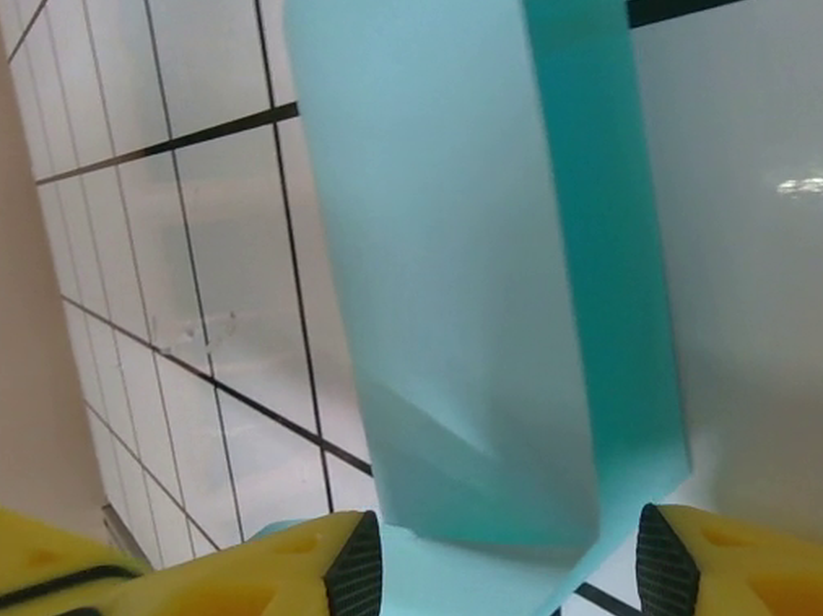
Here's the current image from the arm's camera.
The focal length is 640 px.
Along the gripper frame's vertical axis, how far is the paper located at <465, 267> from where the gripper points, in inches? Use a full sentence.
The gripper's vertical error to the paper located at <465, 267>, expressed in its own frame, is 1.0 inches up.
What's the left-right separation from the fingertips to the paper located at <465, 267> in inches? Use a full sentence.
The side offset from the fingertips to the paper located at <465, 267> works out to 0.3 inches to the left.
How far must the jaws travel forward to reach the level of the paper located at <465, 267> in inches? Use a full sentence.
Along where the gripper points, the separation between its tips and the paper located at <465, 267> is 1.7 inches.
